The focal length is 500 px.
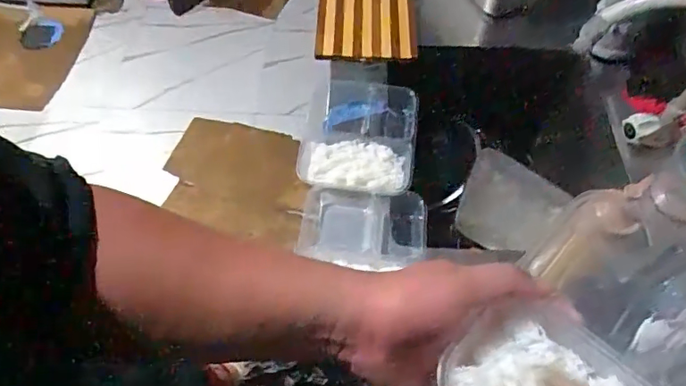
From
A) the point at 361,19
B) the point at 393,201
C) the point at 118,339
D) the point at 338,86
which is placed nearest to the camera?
the point at 118,339

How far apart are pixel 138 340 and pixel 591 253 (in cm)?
46.7

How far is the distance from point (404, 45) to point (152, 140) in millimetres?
1066

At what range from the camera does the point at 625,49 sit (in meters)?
0.867

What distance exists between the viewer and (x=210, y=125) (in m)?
1.808

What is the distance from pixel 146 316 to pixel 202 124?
1.547m

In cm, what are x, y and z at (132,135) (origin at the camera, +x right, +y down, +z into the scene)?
(-77.3, -21.2, 184.8)

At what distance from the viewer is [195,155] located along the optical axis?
71.50 inches

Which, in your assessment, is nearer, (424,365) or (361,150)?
(424,365)

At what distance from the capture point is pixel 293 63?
73.59 inches

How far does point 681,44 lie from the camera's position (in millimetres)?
823

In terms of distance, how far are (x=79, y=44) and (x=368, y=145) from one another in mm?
1481

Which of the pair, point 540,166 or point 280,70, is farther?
point 280,70

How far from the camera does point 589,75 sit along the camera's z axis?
2.971 feet

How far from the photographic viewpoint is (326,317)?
35.6cm

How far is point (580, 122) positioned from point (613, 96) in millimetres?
70

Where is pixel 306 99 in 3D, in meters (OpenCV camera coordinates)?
(-0.135, -0.349, 1.878)

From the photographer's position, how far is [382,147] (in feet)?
2.691

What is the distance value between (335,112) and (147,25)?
4.397 ft

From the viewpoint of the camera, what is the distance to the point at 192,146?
1.815 metres

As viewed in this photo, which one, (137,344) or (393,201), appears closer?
(137,344)

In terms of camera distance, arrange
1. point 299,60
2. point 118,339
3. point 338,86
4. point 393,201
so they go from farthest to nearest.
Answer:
point 299,60
point 338,86
point 393,201
point 118,339

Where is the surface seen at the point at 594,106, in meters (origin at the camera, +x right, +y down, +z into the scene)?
(0.455, -0.156, 0.910)
